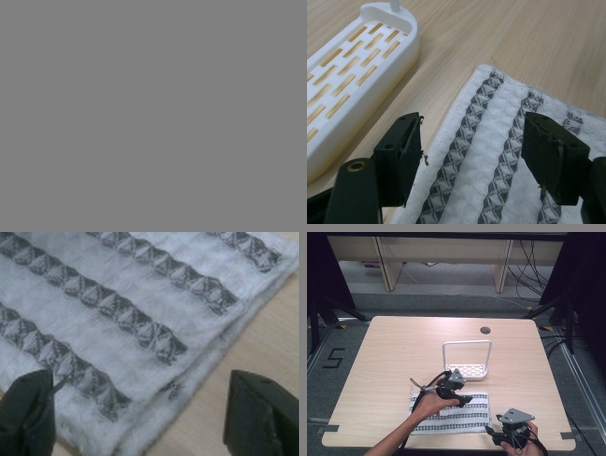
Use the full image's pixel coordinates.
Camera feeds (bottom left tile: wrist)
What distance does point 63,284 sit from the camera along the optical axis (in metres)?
0.165

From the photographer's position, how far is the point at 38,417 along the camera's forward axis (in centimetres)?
7.6

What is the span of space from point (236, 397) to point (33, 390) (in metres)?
0.052

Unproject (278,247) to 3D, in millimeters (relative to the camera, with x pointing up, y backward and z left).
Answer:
(46, -185, -61)

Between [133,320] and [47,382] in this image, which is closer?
[47,382]

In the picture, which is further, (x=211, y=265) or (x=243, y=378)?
(x=211, y=265)

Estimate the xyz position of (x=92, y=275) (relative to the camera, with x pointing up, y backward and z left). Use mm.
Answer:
(32, -169, 27)

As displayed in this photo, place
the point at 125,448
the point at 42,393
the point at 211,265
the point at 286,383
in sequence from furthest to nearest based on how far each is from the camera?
1. the point at 211,265
2. the point at 286,383
3. the point at 125,448
4. the point at 42,393

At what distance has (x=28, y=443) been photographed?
6.8cm

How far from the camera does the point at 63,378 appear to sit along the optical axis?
0.139 m

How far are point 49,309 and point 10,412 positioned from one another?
0.298 feet

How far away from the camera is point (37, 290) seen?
162 millimetres

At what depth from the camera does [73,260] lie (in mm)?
174

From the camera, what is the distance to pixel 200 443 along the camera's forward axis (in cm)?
13.4

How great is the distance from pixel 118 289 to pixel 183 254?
0.038 meters

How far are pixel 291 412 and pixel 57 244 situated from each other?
14.0cm

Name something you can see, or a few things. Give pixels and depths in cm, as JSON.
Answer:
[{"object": "towel", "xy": [72, 279], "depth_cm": 16.7}]

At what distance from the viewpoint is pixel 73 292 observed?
0.535 feet
